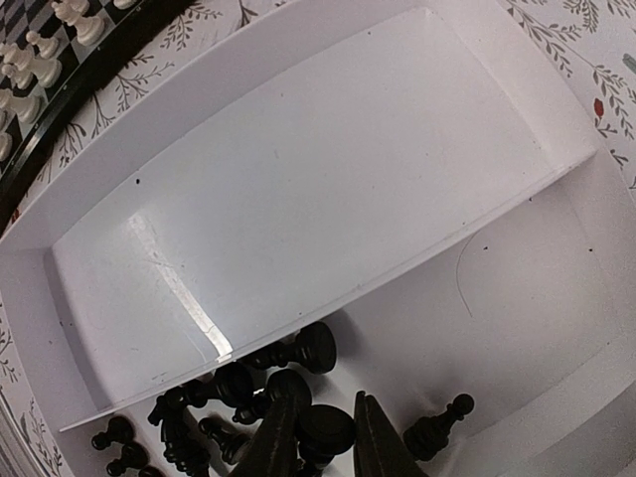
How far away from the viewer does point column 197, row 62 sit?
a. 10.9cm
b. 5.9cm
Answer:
a. 10.9cm
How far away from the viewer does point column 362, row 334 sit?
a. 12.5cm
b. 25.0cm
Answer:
a. 12.5cm
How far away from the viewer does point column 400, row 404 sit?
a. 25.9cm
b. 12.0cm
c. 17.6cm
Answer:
b. 12.0cm
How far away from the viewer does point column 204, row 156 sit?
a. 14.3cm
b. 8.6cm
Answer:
a. 14.3cm
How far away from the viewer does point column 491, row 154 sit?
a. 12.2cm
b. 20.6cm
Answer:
a. 12.2cm
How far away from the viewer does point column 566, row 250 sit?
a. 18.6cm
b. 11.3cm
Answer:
b. 11.3cm
